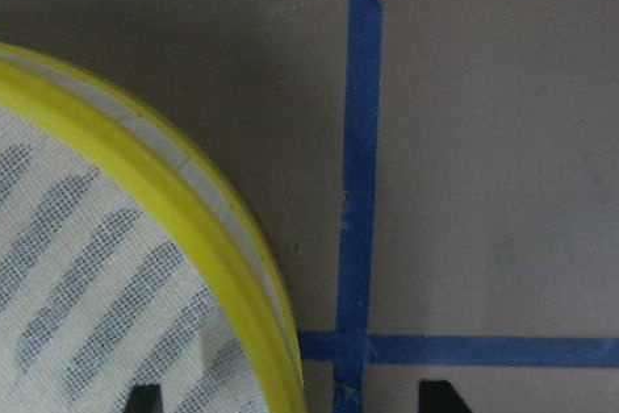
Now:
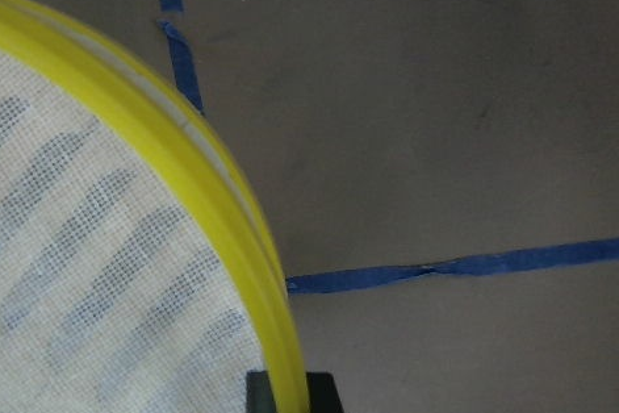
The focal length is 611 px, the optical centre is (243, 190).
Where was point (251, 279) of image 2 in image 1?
moved
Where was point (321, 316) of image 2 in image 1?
out of view
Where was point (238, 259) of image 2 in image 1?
moved
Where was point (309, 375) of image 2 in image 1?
on the gripper
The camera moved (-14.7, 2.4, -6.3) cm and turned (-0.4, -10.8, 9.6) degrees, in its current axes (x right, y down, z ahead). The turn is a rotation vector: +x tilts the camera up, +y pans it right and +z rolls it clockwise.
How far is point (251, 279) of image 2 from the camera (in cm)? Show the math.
Same point in image 1: it moved, so can't triangulate
Depth: about 13.7 cm
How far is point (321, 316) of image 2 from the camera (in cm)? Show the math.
Same point in image 1: out of view, so can't triangulate
Depth: about 28.9 cm
